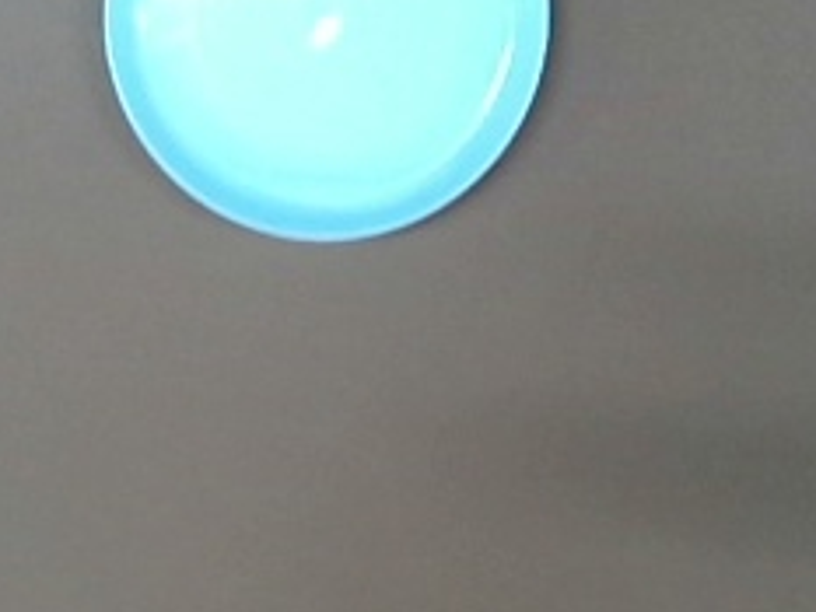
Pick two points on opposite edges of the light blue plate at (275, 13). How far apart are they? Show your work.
Real span ≈ 18.5 cm
Opposite edges: (106, 13), (548, 13)
Span in pixels = 548 − 106 = 442 px
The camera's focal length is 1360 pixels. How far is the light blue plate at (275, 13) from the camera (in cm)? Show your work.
Distance from the camera = focal length × real span / span in pixels = 1360 × 18.5 / 442 = 56.9 cm
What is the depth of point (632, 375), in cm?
59.3
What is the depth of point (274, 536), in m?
0.615
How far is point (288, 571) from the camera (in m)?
0.617
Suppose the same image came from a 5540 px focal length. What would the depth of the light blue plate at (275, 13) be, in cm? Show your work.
Distance from the camera = focal length × real span / span in pixels = 5540 × 18.5 / 442 = 231.9 cm
